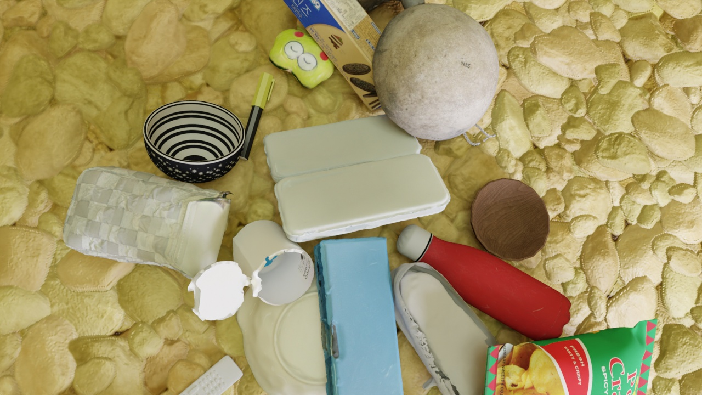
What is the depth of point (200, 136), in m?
0.609
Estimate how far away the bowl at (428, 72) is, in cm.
63.8
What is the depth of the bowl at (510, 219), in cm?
70.3
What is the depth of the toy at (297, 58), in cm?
70.3
